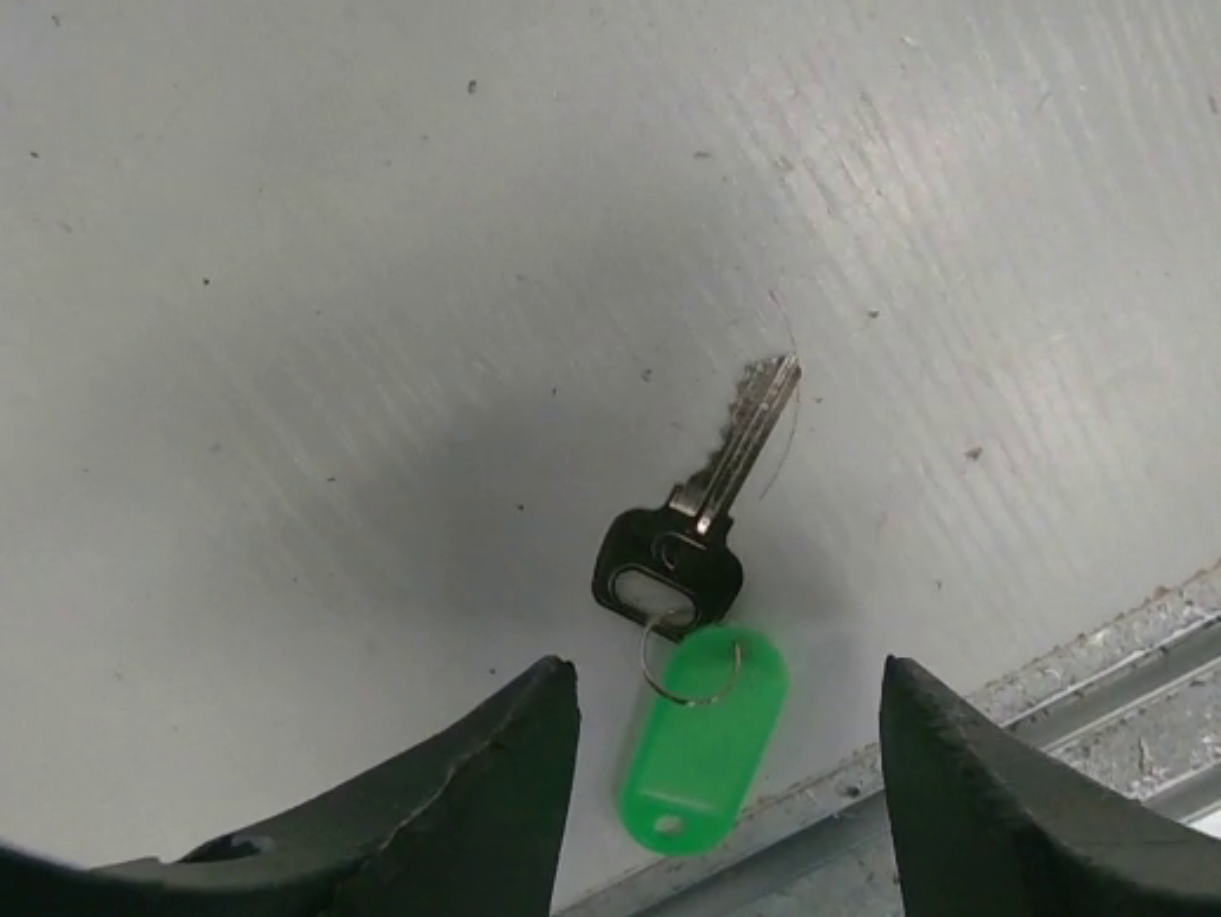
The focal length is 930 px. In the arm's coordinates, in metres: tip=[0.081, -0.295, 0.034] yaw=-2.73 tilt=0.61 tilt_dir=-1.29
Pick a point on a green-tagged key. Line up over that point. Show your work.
Green-tagged key: pixel (696, 760)
Going straight down, the gripper lands at: (726, 646)
Error right in the picture ~ -0.006 m
Error up in the picture ~ -0.023 m
Picture right, in the arm's axes = (cos(yaw), sin(yaw)) = (cos(-2.73), sin(-2.73)) = (-0.916, -0.400)
Picture up, in the arm's axes = (-sin(yaw), cos(yaw)) = (0.400, -0.916)
Move = error right * picture right + error up * picture up = -0.006 * (-0.916, -0.400) + (-0.023) * (0.400, -0.916) = (-0.004, 0.023) m
Target = tip + move = (0.081, -0.295) + (-0.004, 0.023) = (0.077, -0.272) m
Distance to move = sqrt((-0.004)**2 + 0.023**2) = 0.023 m
Already lined up (within 0.02 m)? 0.023 >= 0.02, so no
